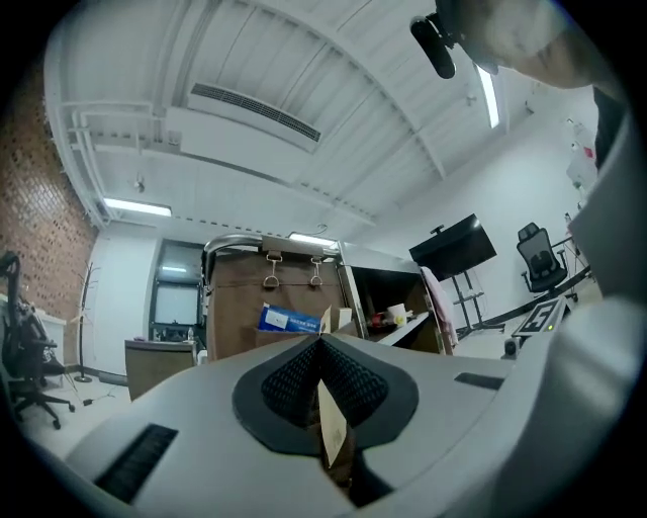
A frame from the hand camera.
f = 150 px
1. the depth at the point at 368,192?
Approximately 9.5 ft
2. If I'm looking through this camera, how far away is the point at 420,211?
Approximately 9.7 ft
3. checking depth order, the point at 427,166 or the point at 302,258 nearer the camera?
The point at 302,258
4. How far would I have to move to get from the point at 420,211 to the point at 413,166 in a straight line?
Approximately 3.4 ft
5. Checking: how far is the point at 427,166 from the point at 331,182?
Approximately 6.4 ft
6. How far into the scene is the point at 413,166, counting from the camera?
Approximately 7.8 ft
